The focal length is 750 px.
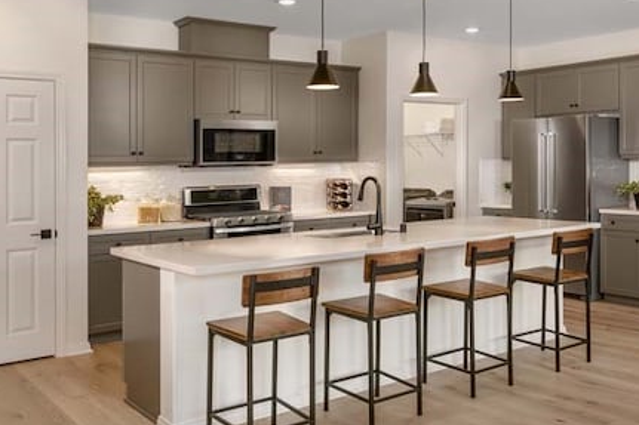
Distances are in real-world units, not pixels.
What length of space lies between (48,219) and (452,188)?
4.59 meters

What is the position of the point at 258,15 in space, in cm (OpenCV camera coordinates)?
(-53, -175, 671)

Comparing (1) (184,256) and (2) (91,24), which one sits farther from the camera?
(2) (91,24)

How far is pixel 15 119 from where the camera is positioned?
213 inches

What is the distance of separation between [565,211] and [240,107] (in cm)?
332

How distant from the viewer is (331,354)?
4.31 m

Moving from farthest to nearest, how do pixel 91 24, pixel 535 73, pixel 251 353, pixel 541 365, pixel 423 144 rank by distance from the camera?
pixel 423 144 → pixel 535 73 → pixel 91 24 → pixel 541 365 → pixel 251 353

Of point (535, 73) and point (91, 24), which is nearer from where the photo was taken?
point (91, 24)

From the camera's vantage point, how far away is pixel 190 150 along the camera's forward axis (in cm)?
672

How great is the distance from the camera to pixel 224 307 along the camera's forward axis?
390cm

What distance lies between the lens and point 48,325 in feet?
18.3

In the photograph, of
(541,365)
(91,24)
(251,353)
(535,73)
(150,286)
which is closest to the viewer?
(251,353)

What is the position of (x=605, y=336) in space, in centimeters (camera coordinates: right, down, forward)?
(224, 98, 570)

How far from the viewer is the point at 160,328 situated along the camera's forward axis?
385cm

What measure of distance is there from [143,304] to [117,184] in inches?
111

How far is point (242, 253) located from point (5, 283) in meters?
2.34

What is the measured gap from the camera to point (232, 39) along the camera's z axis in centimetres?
700

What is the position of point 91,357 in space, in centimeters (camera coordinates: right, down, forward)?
(-166, 106, 555)

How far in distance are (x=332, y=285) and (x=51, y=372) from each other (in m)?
2.16

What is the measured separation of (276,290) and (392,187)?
418 cm

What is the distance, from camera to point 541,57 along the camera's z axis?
27.1 ft

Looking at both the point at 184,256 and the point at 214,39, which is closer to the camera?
the point at 184,256

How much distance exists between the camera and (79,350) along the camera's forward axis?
567cm
